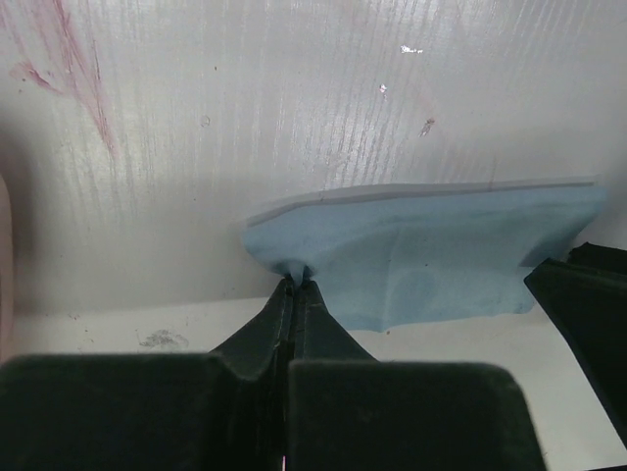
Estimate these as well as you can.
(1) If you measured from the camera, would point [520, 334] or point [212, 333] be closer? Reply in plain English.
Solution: Of the two, point [520, 334] and point [212, 333], the one nearest the camera is point [212, 333].
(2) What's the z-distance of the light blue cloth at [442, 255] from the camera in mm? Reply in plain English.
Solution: The picture puts the light blue cloth at [442, 255] at a depth of 154 millimeters.
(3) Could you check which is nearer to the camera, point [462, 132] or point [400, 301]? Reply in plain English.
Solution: The nearer to the camera, of point [462, 132] and point [400, 301], is point [462, 132].
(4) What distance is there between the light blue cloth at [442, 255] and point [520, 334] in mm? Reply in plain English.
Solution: The direct distance between the light blue cloth at [442, 255] and point [520, 334] works out to 79 millimeters.
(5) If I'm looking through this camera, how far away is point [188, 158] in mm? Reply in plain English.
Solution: The picture puts point [188, 158] at a depth of 117 millimeters.
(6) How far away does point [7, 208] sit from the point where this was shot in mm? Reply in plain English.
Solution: In camera coordinates, point [7, 208] has a depth of 106 millimeters.
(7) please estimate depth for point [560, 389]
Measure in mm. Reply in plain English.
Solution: Looking through the camera, point [560, 389] is about 231 millimeters away.
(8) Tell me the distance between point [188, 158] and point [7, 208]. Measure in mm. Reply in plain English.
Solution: The Euclidean distance from point [188, 158] to point [7, 208] measures 51 millimeters.
